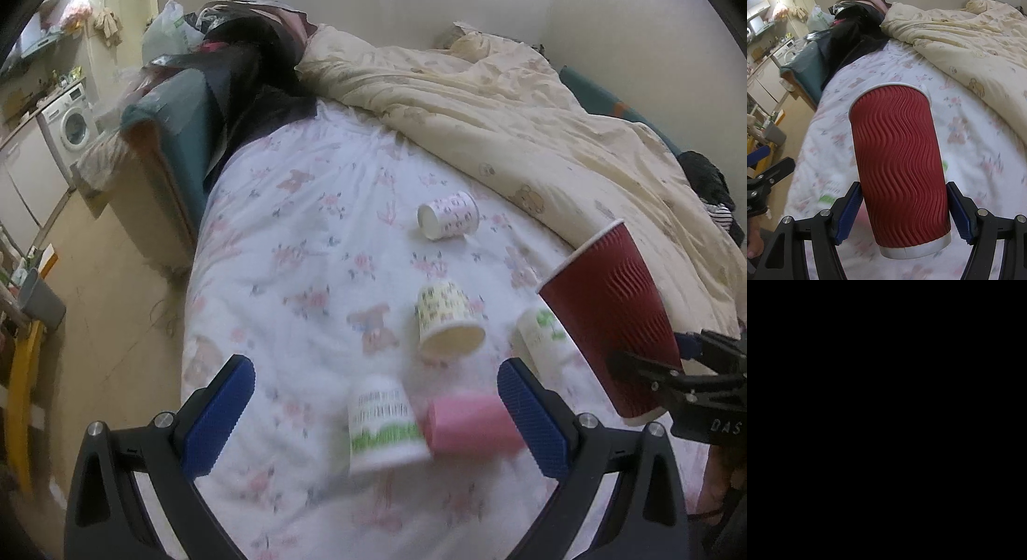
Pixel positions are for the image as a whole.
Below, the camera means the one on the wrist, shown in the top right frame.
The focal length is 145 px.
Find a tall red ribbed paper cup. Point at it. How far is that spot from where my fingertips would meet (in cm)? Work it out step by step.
Where the fingertips would meet: pixel (905, 186), depth ≈ 12.9 cm
Tall red ribbed paper cup: pixel (898, 164), depth ≈ 9.0 cm
Forward = object depth - fingertip depth = 9.0 - 12.9 = -3.9 cm
Right of the fingertips ≈ -0.5 cm
Down from the fingertips ≈ -2.5 cm
Straight-line distance = sqrt(forward^2 + right^2 + down^2) = sqrt((-3.9)^2 + (-0.5)^2 + (-2.5)^2) = 4.7 cm
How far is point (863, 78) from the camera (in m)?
0.471
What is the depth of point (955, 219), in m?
0.086
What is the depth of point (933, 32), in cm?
42.6
